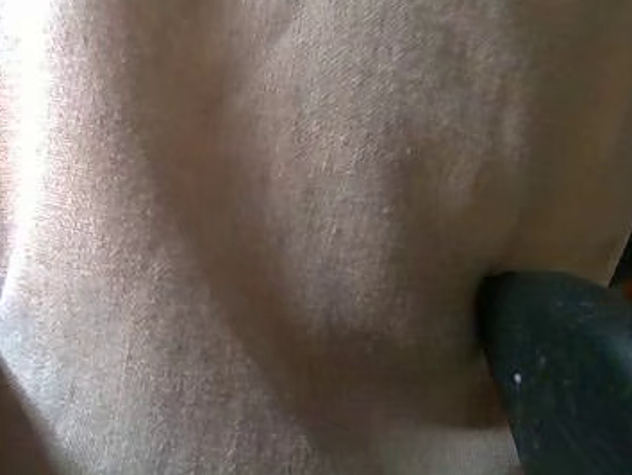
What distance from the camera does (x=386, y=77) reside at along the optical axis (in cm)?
8.4

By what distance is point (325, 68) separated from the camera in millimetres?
83

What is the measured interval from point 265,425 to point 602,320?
39 mm

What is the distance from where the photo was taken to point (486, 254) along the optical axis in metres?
0.097

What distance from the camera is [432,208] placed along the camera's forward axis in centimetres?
9.0

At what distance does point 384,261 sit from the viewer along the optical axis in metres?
0.089

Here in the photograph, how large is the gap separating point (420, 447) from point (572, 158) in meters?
0.045

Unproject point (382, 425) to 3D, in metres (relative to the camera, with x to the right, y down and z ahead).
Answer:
(0.009, 0.025, 0.095)

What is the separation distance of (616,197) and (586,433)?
49mm

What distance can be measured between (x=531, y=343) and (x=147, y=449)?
4.7cm

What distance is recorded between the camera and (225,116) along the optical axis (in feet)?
0.267

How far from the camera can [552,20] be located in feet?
0.305

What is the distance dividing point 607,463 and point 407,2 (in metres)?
0.054

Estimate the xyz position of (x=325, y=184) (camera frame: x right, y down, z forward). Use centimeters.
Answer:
(0.1, -0.6, 8.4)

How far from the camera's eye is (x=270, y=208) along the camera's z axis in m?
0.083

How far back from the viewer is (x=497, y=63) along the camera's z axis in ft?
0.294

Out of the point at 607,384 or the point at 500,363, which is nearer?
the point at 607,384

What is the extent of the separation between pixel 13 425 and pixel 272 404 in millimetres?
31

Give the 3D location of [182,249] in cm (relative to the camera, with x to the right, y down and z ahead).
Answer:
(-1.5, 0.1, 7.9)
